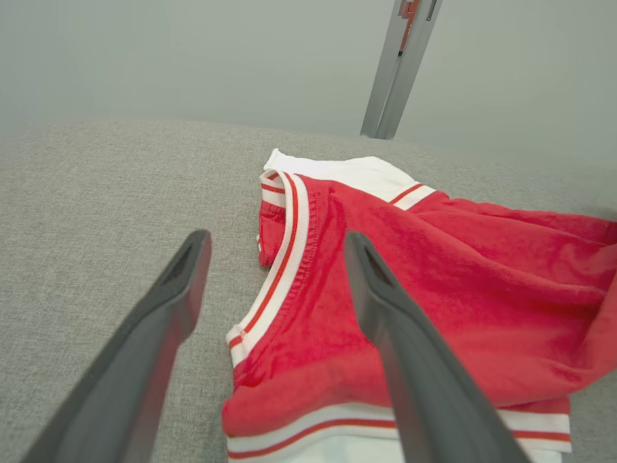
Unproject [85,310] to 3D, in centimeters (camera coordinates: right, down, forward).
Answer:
(-12.6, 4.5, 17.3)

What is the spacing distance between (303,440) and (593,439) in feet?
0.48

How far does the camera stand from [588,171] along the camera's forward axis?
0.43m

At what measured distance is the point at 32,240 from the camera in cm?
20.2

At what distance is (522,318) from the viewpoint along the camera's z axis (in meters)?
0.21

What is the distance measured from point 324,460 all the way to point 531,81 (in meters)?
0.77

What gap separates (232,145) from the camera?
33.5cm

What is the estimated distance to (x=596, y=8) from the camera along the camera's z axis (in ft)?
1.93

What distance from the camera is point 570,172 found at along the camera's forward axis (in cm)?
41.2

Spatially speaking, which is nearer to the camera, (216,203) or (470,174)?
(216,203)

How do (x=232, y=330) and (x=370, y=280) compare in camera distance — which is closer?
(x=370, y=280)

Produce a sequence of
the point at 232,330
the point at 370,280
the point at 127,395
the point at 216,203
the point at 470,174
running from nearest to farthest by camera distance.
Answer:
1. the point at 127,395
2. the point at 370,280
3. the point at 232,330
4. the point at 216,203
5. the point at 470,174

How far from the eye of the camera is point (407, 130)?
2.382 ft

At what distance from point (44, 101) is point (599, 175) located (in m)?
0.96

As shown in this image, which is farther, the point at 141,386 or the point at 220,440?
the point at 220,440

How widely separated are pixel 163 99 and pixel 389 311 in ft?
2.34

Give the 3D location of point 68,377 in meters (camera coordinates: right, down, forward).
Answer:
(-0.117, 0.072, 0.147)

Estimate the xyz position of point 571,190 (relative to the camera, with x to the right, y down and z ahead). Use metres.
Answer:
(0.270, -0.043, 0.369)

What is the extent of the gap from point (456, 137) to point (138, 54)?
0.67 metres

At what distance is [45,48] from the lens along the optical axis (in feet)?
1.85

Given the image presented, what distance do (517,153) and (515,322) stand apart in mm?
693

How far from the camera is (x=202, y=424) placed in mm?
146

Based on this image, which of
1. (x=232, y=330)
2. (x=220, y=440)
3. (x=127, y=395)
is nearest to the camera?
(x=127, y=395)
